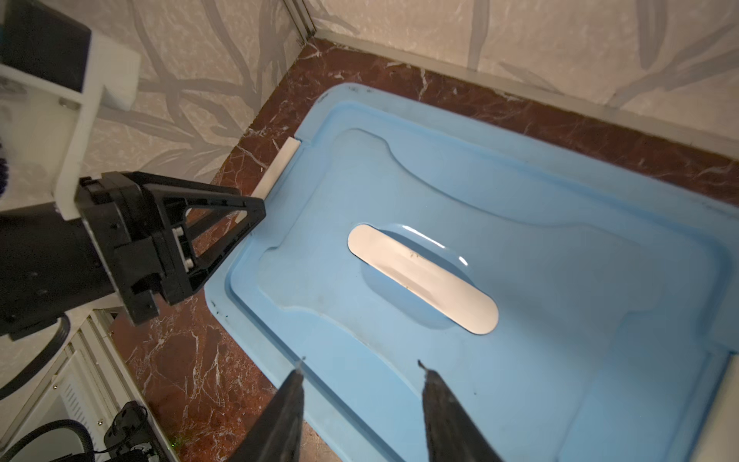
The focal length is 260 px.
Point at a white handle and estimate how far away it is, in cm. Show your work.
Location: (468, 307)
Opposite edges: (352, 229), (496, 325)
Apparent size = √((496 − 352)² + (325 − 229)²) = 173 px
Real size ≈ 11.6 cm
Distance = focal length × real size / apparent size = 260 × 11.6 / 173 = 17.4 cm
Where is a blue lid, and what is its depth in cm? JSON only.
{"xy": [599, 254], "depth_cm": 15.6}
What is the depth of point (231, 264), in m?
0.233
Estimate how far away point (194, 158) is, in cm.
55.7
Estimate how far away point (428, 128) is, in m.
0.211
